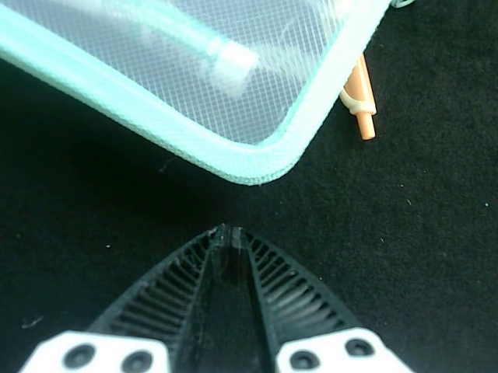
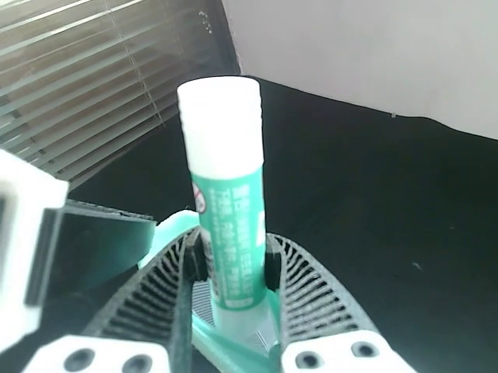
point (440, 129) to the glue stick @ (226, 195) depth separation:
31.8 centimeters
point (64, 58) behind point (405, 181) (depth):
22.3 centimeters
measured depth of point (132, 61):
68.4 centimeters
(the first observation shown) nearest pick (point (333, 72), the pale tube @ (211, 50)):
Point (333, 72)
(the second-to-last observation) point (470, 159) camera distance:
17.5 centimeters
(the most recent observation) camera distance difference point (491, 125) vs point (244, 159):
37.0 centimeters
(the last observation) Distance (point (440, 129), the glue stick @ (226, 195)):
40.1 centimeters
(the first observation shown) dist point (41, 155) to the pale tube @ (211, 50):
8.8 centimeters
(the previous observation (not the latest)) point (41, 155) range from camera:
15.5 centimeters
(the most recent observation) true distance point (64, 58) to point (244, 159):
63.0 centimeters
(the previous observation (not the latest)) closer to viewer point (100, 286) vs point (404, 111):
Point (100, 286)
